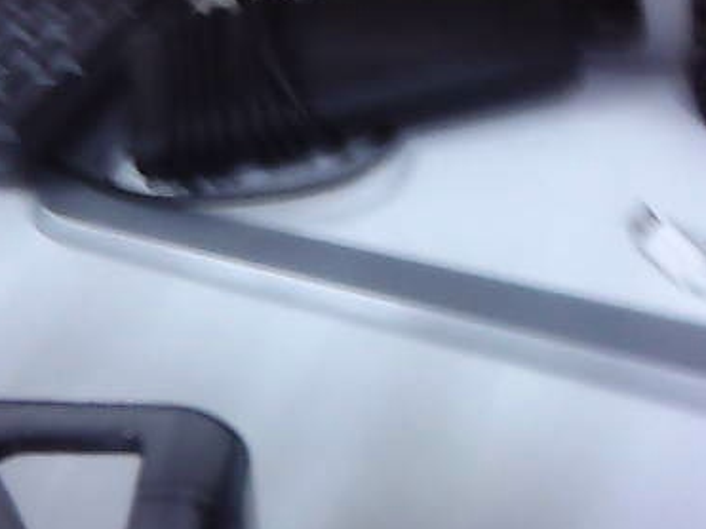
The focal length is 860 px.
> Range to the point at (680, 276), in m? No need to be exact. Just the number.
0.23
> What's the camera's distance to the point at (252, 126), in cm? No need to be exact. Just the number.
27
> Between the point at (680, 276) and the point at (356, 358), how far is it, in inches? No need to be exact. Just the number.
3
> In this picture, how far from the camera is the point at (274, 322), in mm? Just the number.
244
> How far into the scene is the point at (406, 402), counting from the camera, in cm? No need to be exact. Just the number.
22
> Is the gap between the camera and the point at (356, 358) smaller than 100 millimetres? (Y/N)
N
